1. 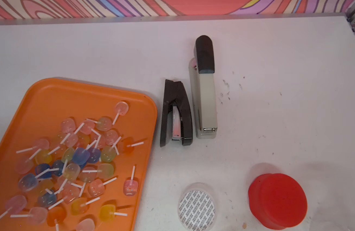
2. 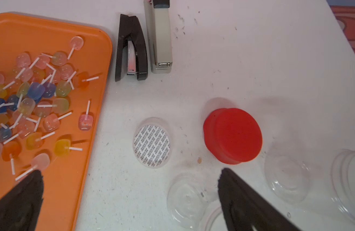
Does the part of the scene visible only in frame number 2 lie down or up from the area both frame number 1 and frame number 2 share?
down

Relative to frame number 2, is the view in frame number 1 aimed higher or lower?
higher

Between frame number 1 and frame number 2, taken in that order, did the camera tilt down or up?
down

